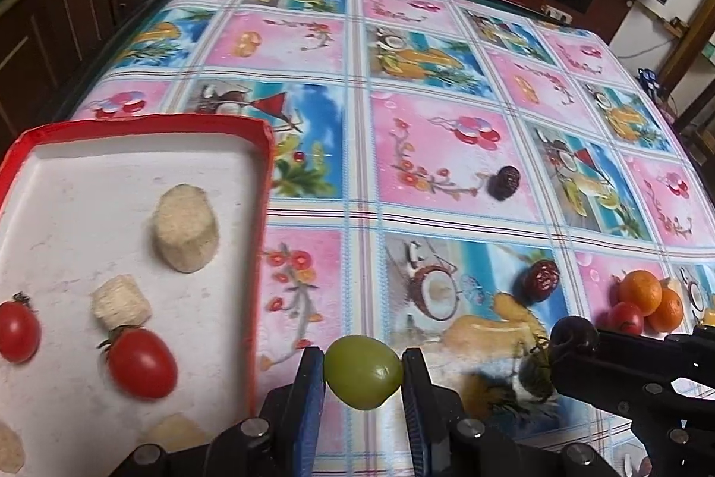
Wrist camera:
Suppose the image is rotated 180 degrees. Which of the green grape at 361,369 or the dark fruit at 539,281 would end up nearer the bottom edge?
The dark fruit.

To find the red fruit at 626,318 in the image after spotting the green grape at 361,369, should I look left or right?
Right.

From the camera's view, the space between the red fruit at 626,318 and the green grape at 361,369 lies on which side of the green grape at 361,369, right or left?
Right.

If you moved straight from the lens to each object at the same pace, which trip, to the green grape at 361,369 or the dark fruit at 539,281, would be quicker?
The green grape.

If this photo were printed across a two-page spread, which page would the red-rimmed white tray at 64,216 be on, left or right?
Left.

